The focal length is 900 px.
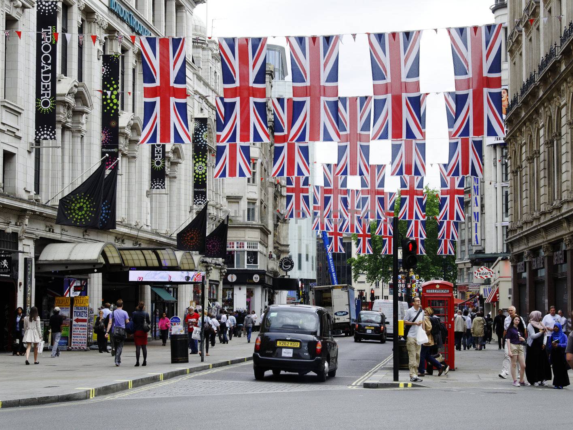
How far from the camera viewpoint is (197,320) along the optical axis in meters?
31.7

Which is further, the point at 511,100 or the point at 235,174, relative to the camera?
the point at 511,100

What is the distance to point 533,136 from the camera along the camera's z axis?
136ft

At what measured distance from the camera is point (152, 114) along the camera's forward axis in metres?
26.9

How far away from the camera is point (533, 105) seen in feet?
131

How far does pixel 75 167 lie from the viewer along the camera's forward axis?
1540 inches

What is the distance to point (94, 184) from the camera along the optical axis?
32.4m

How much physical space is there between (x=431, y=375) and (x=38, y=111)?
16.7m

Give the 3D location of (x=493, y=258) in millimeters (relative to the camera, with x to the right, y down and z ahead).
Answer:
(17903, 3769, 77715)

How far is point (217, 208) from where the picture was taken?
65757 mm

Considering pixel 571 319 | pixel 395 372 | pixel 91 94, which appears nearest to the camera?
pixel 395 372

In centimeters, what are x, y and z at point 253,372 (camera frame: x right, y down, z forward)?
(-88, 424, 2433)

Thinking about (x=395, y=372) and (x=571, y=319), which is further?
(x=571, y=319)

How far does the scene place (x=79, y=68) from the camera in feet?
131

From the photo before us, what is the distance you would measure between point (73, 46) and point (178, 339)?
1708cm

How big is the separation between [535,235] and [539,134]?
4.53 meters

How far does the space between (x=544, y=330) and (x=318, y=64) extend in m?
10.1

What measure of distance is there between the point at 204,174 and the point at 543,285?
19.6m

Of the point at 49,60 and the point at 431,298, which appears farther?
the point at 49,60

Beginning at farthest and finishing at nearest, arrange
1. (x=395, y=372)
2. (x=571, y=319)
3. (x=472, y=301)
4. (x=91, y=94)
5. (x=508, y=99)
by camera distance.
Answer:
(x=472, y=301), (x=508, y=99), (x=91, y=94), (x=571, y=319), (x=395, y=372)

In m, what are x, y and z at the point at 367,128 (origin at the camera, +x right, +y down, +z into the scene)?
(2.71, -2.88, 30.06)

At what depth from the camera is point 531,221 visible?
41.6 metres

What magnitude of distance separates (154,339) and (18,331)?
52.7ft
